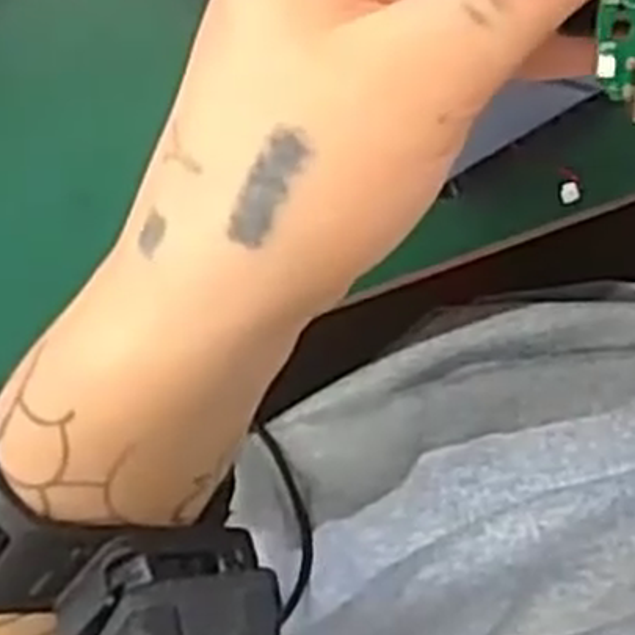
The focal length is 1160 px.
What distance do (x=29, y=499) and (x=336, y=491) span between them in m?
0.21

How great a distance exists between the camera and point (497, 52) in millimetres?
194

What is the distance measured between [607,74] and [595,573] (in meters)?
0.19

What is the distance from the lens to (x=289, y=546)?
1.455 feet

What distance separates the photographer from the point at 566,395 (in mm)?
425

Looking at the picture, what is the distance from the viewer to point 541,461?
0.42 metres

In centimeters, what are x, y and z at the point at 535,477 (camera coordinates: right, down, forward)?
(7.6, 5.5, 41.3)

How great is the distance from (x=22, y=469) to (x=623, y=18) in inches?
5.96

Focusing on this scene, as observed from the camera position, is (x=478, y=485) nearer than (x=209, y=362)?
No

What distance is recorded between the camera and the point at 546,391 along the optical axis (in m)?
0.43

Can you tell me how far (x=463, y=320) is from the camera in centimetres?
45.3

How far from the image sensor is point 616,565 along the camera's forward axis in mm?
355

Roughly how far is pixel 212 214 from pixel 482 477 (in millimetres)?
232

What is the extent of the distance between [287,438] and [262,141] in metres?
0.28

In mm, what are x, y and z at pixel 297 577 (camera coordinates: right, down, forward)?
(-6, 91, 435)

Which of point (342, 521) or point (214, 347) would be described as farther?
point (342, 521)

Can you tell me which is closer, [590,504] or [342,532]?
[590,504]

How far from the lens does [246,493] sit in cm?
45.2

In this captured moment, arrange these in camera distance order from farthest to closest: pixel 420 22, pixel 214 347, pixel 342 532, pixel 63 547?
1. pixel 342 532
2. pixel 63 547
3. pixel 214 347
4. pixel 420 22

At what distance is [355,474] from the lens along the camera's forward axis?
1.465 feet

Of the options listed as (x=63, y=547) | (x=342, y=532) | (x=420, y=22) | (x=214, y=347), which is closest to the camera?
(x=420, y=22)

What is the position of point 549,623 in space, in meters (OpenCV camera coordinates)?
(0.067, 0.087, 0.345)
